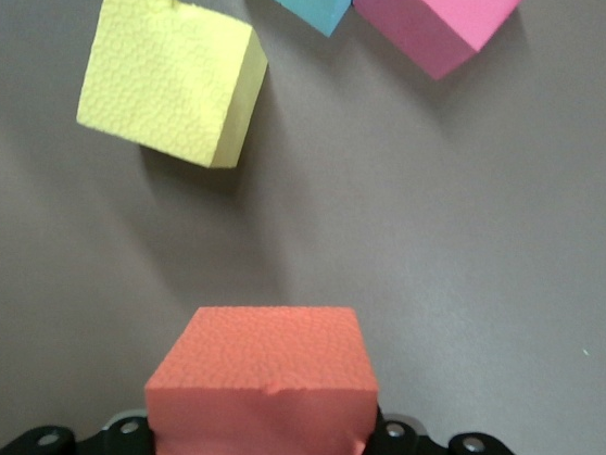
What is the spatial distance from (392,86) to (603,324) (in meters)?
0.189

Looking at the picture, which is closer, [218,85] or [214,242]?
[218,85]

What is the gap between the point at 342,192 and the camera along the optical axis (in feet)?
0.785

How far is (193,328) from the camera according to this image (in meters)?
0.147

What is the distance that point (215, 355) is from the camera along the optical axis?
0.127m

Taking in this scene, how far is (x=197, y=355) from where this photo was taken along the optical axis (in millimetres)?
127

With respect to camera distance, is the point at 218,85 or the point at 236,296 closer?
the point at 218,85

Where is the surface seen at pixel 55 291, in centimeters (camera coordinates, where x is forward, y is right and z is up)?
(25.0, -14.9, -3.9)

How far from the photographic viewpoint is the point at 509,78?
229mm

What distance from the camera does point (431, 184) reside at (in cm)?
23.8

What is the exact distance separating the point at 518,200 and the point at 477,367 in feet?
0.340

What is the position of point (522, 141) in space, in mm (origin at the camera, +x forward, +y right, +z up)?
(234, 121, 47)

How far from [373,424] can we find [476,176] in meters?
0.168

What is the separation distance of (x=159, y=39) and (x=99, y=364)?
0.195 metres

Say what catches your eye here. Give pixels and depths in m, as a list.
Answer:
- grainy orange foam cube [264,397]: 0.110 m

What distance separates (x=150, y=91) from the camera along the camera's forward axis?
171mm

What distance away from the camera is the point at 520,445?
263 millimetres

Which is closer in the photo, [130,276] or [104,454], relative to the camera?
[104,454]
